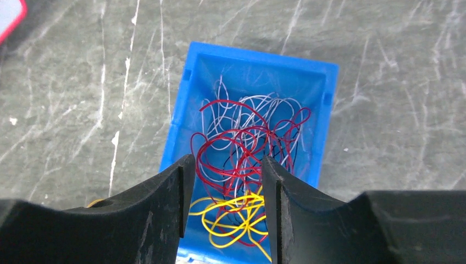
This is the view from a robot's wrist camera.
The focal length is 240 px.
Robot, is the blue bin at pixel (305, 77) under 32 cm from your finger tips? True or false?
=> true
